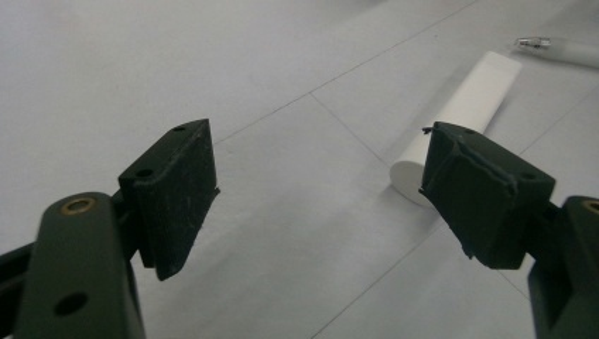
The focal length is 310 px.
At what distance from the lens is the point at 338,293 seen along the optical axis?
4.49 inches

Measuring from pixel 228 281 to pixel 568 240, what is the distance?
0.335 ft

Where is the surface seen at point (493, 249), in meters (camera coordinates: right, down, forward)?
(0.048, 0.020, 0.075)

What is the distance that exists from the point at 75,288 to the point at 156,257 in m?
0.025

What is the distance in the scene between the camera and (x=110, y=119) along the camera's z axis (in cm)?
15.8

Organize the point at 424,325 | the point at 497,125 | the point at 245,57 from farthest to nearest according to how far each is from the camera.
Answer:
the point at 245,57 > the point at 497,125 > the point at 424,325

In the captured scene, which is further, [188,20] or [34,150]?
[188,20]

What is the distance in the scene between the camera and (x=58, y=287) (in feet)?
0.166

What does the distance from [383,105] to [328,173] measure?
0.171 ft

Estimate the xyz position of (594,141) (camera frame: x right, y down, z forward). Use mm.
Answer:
(144, -14, 149)

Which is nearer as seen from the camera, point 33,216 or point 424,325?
point 424,325

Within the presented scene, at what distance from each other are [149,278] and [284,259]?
2.06 inches

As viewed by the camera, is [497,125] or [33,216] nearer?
[33,216]

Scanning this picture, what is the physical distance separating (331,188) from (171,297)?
7.7 centimetres

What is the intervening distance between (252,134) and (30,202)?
0.333ft

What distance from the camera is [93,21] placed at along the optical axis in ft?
0.659

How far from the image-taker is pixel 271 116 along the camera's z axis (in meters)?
0.159

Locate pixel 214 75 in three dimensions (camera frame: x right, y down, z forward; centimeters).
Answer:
(-4.9, -5.4, 17.4)

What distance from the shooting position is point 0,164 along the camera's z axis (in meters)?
0.143

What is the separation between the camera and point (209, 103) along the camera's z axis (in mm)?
163

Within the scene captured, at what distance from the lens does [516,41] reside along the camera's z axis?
18.4cm

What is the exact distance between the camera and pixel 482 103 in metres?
0.136

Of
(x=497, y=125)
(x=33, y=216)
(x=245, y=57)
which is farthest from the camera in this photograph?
(x=245, y=57)
